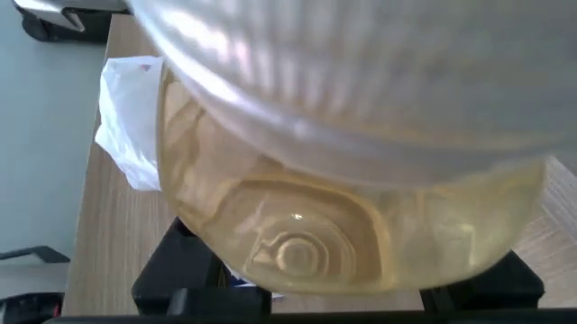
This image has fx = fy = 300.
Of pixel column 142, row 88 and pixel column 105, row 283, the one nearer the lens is pixel column 105, row 283.
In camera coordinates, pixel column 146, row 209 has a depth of 35.5 cm.
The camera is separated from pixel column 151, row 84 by 36.2 cm.
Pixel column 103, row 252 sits 31.1 cm from the camera.
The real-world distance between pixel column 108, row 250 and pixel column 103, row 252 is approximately 0.5 cm.
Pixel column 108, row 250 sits 31.4 cm from the camera.
